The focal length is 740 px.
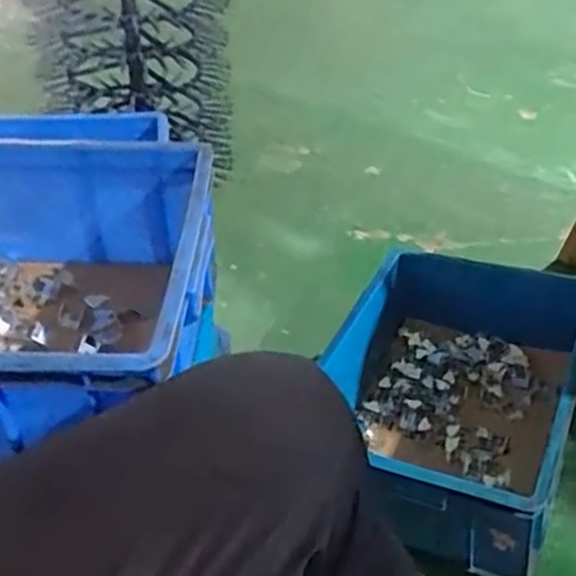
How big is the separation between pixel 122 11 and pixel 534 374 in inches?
36.05

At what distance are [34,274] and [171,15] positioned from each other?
26.39 inches

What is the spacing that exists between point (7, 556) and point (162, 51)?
1086 mm

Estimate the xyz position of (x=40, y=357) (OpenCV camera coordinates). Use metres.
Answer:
(-0.165, 0.046, 0.498)

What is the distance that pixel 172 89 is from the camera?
1.342 meters

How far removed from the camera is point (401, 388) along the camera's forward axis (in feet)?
3.376

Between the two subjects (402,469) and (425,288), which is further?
(425,288)

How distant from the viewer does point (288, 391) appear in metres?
0.438

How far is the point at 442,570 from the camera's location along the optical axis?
2.712ft

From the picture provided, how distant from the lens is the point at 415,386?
1.033m

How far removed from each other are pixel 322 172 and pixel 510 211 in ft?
1.363

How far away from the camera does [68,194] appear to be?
0.760m

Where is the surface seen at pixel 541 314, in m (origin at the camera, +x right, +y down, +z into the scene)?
(0.344, 0.036, 0.992)

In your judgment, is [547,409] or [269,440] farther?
[547,409]

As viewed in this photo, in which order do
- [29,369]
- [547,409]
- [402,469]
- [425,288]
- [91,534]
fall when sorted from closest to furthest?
[91,534], [29,369], [402,469], [547,409], [425,288]

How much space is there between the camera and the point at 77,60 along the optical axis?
49.39 inches

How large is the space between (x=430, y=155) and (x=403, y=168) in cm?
10.7

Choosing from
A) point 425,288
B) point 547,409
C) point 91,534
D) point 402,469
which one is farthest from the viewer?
point 425,288

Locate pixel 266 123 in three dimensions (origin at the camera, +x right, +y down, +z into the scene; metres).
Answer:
(-0.049, -0.372, 1.684)

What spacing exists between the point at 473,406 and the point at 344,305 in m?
0.337

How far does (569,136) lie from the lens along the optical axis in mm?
1476

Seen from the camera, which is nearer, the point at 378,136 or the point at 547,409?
the point at 547,409

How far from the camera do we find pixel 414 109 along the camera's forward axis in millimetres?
1969
